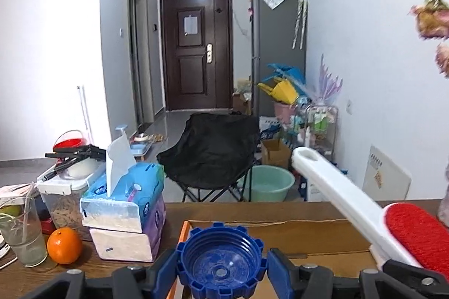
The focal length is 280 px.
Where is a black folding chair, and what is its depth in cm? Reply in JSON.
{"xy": [210, 157], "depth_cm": 169.5}
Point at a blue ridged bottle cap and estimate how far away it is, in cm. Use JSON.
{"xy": [220, 266], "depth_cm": 16.1}
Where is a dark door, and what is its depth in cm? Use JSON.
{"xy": [196, 49], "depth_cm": 417.0}
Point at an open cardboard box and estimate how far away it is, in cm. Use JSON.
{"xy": [300, 232], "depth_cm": 41.7}
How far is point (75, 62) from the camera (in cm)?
223.2
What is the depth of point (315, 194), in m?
1.663
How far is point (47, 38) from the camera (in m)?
2.092
